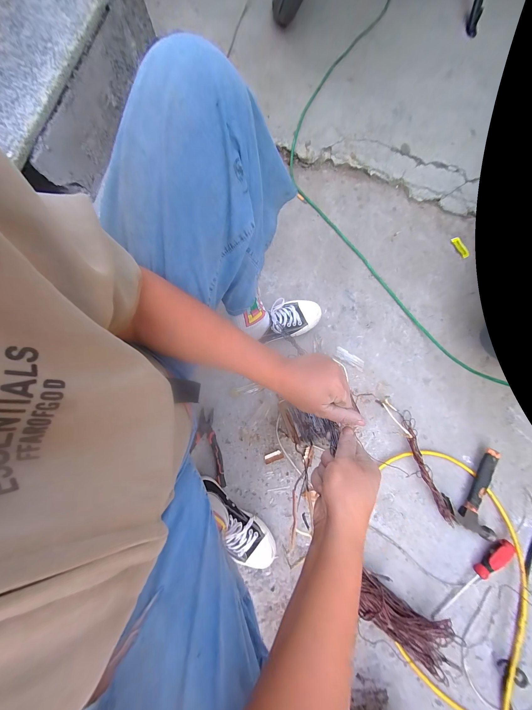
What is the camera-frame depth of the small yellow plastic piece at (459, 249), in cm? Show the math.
Edges: (453, 238), (467, 257)
Physical size parallel to the image plane: about 7.2 cm
Apparent size = sqrt((467 - 453)^2 + (257 - 238)^2) = 24 px
Focal length: about 230 px
Depth = focal length * physical size / apparent size = 230 * 7.2 / 24 = 69.0 cm
